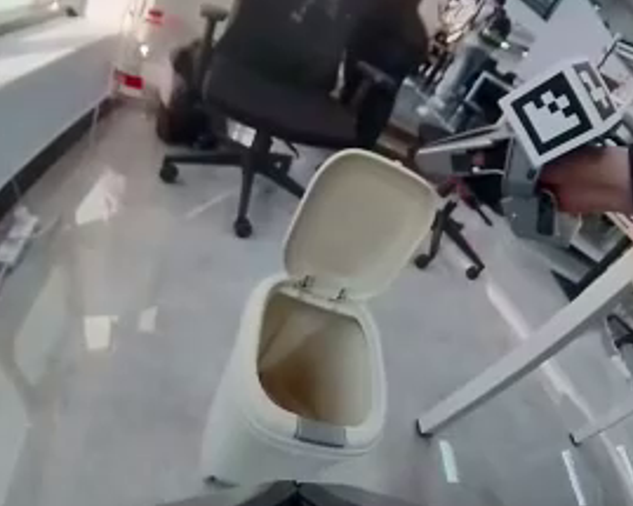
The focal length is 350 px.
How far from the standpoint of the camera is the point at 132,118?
4.887 ft

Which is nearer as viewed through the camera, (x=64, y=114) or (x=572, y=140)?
(x=572, y=140)

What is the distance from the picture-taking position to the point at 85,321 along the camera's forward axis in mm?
723

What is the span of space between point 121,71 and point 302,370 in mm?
1376

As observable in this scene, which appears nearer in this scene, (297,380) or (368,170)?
(368,170)

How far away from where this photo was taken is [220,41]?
1.188 m

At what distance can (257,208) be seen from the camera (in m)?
1.366

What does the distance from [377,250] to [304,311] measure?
0.162m

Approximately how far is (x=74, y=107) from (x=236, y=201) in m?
0.692

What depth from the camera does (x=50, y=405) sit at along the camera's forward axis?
1.815ft

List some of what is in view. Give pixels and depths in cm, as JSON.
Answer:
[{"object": "black office chair", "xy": [288, 20], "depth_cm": 120.0}]

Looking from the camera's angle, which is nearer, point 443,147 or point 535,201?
point 535,201

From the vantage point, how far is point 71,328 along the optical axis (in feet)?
2.275

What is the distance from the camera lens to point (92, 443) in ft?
1.783

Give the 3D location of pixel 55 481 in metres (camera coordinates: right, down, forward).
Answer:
(-0.473, 0.400, 0.460)

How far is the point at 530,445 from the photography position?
3.528ft

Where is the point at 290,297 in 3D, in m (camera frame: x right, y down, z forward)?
(-0.042, 0.072, 0.570)

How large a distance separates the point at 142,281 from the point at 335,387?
59.7cm
